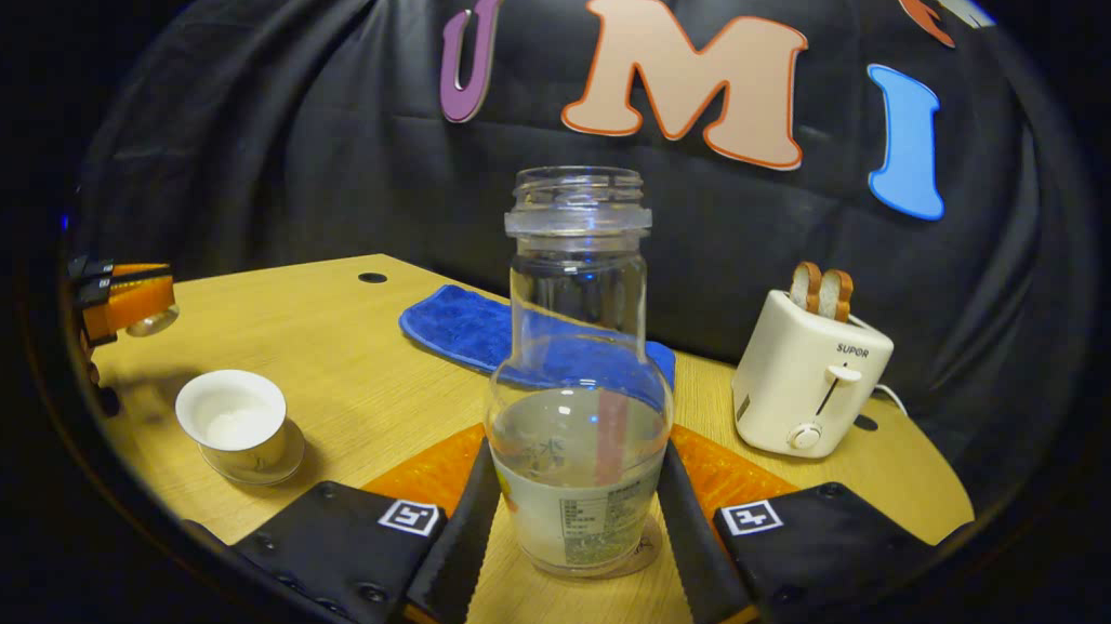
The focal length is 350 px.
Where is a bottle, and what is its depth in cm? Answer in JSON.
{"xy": [580, 400], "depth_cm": 9.1}
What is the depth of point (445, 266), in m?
0.667
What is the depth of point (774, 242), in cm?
42.8
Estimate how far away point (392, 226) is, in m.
0.708
